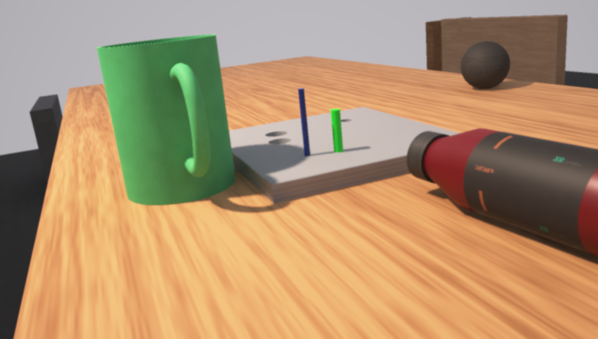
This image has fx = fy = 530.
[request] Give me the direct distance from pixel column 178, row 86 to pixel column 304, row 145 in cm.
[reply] 10.0 centimeters.
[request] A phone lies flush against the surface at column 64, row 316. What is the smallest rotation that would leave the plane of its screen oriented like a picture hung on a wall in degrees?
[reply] 90°.
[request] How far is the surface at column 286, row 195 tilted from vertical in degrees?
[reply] 0°.
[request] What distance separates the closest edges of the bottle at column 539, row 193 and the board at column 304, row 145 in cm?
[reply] 3.4 centimeters.
